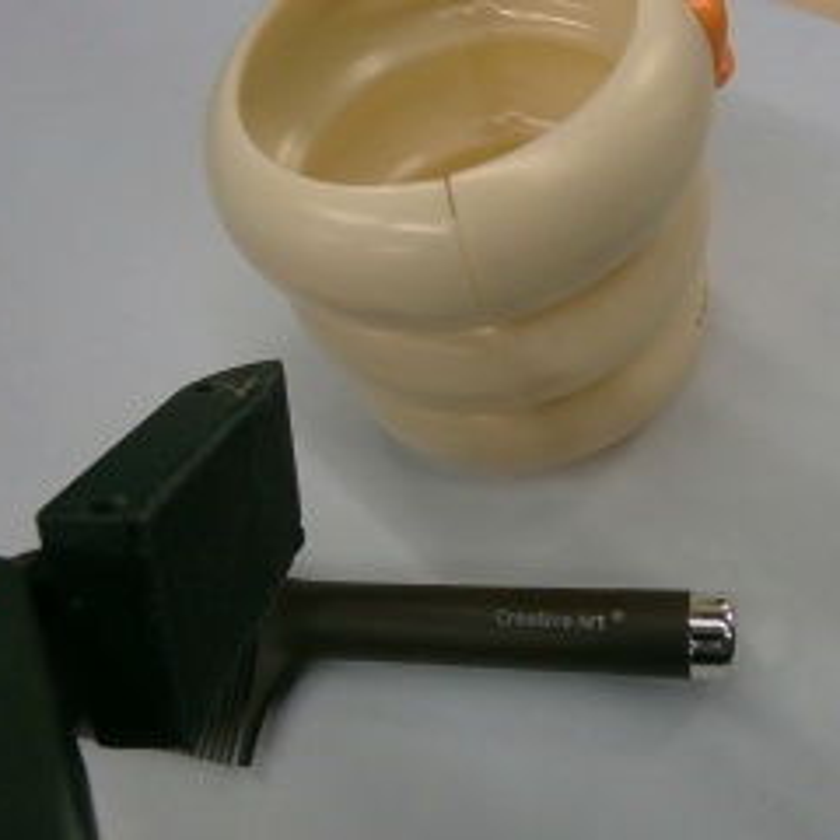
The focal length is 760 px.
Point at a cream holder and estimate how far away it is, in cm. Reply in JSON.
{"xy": [460, 183], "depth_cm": 12.4}
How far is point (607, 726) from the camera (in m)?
0.174
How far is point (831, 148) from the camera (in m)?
0.241
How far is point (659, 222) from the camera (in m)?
0.140
